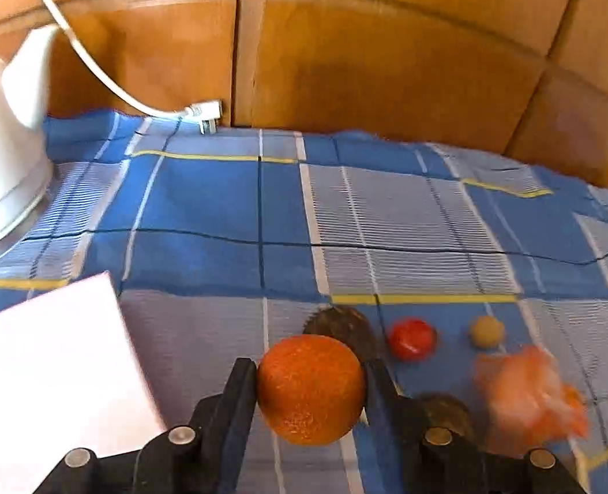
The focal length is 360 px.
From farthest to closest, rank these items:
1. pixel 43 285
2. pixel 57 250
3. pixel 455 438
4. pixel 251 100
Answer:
pixel 251 100
pixel 57 250
pixel 43 285
pixel 455 438

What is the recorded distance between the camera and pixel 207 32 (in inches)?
12.05

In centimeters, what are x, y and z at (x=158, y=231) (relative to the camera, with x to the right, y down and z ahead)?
(-10.4, -1.2, 23.9)

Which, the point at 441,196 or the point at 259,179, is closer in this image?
the point at 259,179

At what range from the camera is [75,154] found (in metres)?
0.306

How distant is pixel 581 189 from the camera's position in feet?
1.469

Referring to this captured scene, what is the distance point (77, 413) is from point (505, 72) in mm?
531

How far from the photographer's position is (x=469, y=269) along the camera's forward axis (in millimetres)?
274

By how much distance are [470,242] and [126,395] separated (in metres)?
0.292

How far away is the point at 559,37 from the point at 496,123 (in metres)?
0.167

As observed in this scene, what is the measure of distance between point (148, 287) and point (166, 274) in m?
0.015

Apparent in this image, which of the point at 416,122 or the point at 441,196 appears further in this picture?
the point at 416,122

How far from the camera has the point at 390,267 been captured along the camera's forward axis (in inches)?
10.30

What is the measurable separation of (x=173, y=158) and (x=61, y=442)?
0.255 m

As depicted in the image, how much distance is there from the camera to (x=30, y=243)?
0.735 feet

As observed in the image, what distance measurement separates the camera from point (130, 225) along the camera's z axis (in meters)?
0.240

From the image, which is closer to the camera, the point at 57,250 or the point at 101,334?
the point at 101,334

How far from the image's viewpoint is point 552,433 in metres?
0.139

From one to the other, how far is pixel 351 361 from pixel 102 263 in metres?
0.188

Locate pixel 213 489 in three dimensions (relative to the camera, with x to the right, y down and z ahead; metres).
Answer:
(-0.020, 0.051, 0.061)

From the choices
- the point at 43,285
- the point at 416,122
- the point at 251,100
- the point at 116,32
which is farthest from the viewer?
the point at 416,122

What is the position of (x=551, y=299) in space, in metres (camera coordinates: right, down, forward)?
(0.229, 0.044, 0.267)

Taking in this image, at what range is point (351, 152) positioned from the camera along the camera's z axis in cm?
36.1
